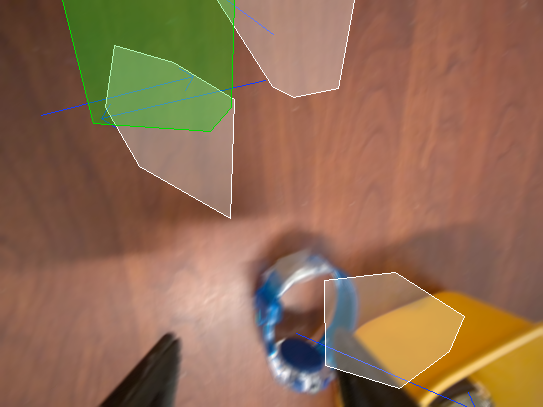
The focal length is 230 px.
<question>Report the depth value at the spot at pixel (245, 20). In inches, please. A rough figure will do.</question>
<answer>5 inches</answer>
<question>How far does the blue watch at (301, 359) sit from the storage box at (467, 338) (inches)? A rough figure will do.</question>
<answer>4 inches</answer>
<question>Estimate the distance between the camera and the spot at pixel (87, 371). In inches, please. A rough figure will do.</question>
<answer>5 inches</answer>
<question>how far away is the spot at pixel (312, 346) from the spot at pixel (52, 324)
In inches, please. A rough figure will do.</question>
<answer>6 inches</answer>
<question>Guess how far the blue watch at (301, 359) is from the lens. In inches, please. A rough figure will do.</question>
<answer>6 inches</answer>
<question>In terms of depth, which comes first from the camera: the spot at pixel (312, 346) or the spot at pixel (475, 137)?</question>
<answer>The spot at pixel (312, 346)</answer>
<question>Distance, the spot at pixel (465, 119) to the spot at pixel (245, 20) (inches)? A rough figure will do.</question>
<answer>7 inches</answer>
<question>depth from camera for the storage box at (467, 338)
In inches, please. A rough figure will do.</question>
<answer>6 inches</answer>
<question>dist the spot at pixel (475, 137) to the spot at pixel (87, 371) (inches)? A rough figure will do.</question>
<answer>12 inches</answer>
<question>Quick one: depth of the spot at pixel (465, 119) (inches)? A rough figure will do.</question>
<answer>7 inches</answer>
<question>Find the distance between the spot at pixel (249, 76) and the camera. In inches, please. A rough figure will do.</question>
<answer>5 inches</answer>
